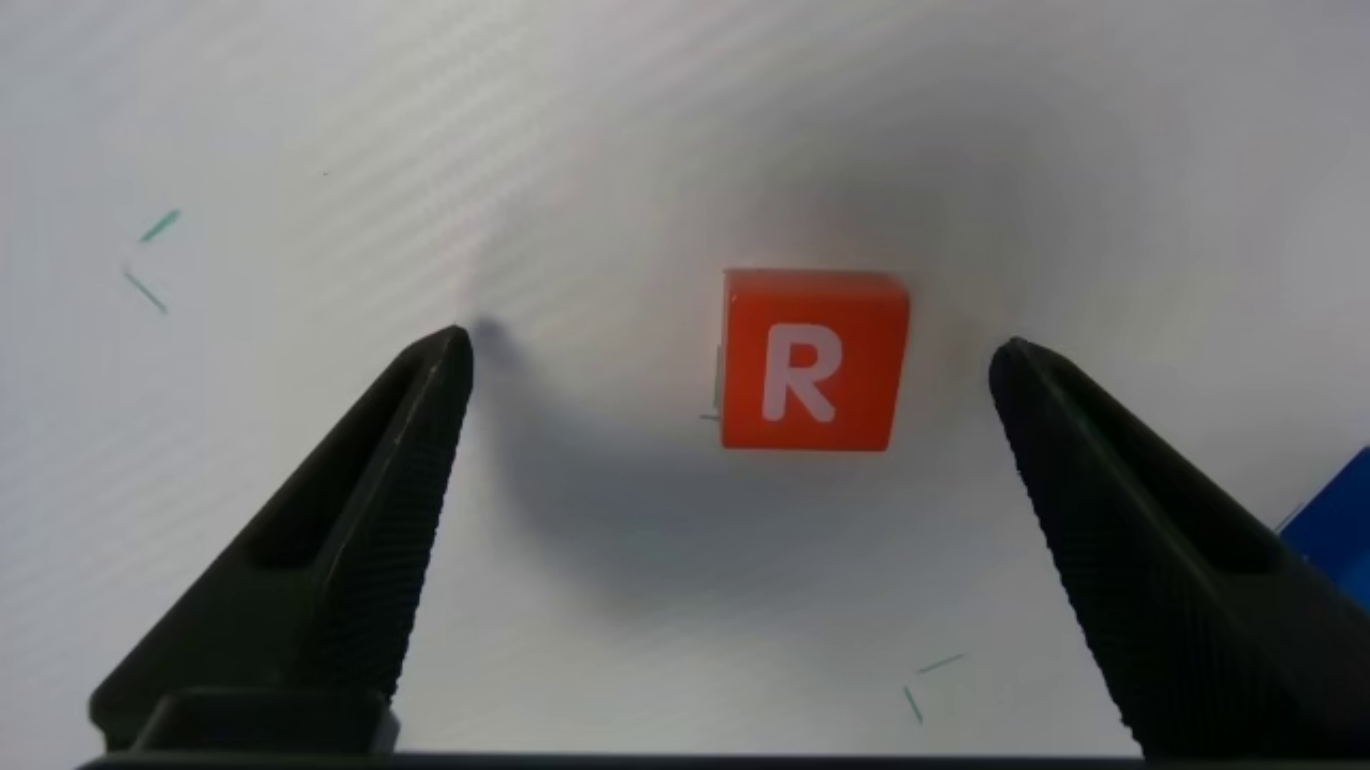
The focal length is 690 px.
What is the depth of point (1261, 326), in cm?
12.8
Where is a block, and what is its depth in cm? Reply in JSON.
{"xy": [816, 321], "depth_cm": 11.1}
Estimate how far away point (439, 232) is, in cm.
12.3
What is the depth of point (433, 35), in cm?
11.0
